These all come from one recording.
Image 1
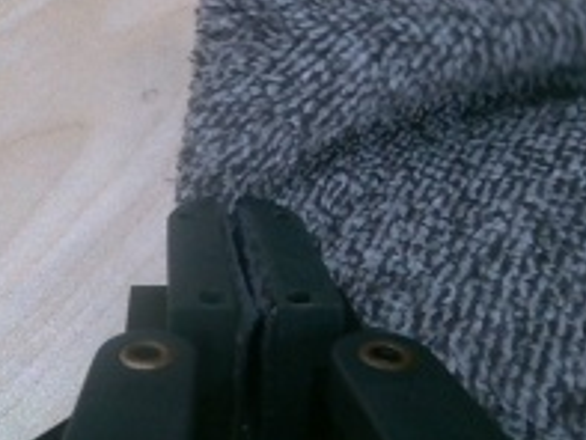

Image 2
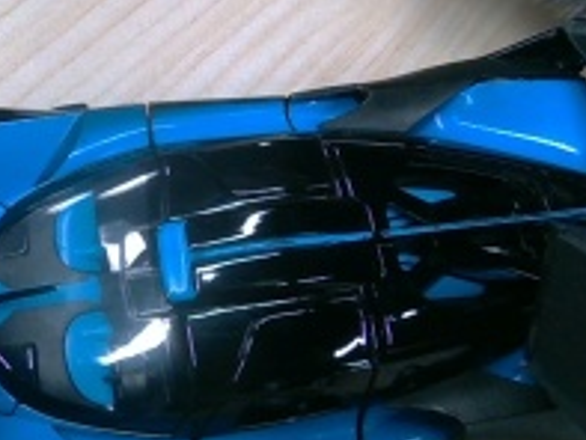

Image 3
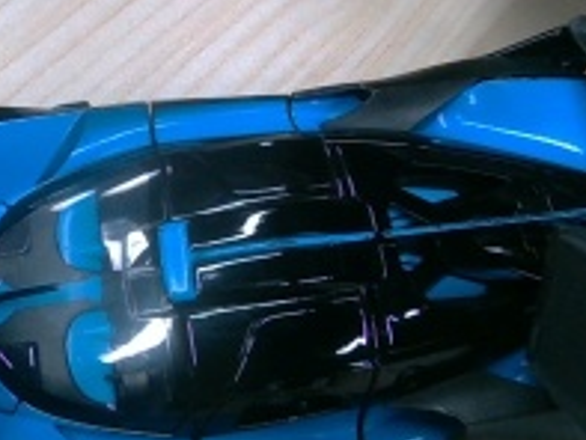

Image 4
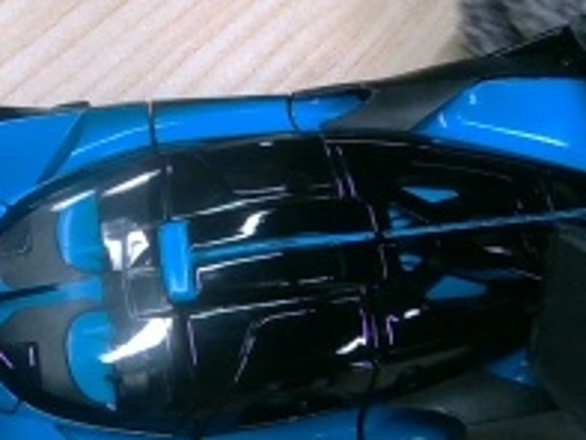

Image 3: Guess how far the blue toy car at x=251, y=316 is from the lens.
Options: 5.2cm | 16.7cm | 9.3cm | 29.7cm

9.3cm

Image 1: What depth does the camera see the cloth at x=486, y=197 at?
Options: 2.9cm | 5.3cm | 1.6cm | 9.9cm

9.9cm

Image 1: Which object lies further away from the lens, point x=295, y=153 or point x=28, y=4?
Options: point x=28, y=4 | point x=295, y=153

point x=28, y=4

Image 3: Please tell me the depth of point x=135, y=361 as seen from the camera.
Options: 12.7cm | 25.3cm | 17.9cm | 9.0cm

9.0cm

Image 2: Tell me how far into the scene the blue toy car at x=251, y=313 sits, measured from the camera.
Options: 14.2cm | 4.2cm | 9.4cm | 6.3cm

9.4cm

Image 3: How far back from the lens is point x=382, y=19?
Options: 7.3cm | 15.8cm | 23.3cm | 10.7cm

15.8cm

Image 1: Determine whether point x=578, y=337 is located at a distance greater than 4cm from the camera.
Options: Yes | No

Yes

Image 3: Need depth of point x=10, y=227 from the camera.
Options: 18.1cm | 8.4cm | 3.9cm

8.4cm

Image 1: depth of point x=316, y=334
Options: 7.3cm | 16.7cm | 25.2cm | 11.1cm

7.3cm

